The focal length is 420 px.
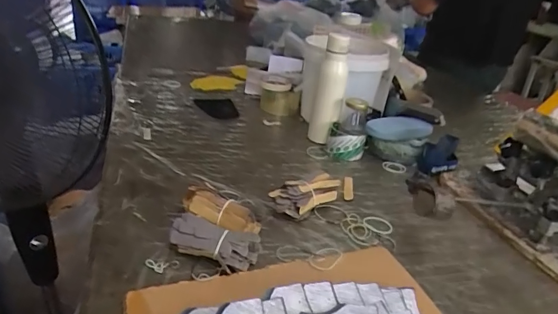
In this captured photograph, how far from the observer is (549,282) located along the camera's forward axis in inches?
24.05

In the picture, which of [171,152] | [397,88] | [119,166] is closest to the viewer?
[119,166]

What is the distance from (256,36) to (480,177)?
46.77 inches

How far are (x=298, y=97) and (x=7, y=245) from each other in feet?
2.411

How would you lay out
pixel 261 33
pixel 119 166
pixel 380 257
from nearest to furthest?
pixel 380 257
pixel 119 166
pixel 261 33

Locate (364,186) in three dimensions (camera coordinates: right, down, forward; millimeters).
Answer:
(165, 58, 805)

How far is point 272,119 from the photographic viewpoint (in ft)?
3.440

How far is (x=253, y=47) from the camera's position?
5.230ft

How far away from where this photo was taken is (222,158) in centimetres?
84.3

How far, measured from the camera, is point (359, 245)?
0.647m

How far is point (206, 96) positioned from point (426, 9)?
1153mm

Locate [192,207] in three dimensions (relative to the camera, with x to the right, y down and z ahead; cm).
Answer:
(-12.5, 7.3, 60.5)

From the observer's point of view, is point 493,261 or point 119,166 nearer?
point 493,261

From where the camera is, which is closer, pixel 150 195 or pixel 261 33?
pixel 150 195

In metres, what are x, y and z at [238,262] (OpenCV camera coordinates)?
(-0.054, 0.138, 0.546)

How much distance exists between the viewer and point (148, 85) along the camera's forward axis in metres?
1.159

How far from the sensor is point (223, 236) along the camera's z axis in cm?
55.5

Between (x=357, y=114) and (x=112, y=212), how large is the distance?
21.47 inches

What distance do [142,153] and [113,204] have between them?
18.7 centimetres

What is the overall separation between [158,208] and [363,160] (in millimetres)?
453

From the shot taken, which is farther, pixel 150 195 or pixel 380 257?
pixel 150 195

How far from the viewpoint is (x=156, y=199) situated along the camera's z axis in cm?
67.6

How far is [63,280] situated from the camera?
88.6 centimetres
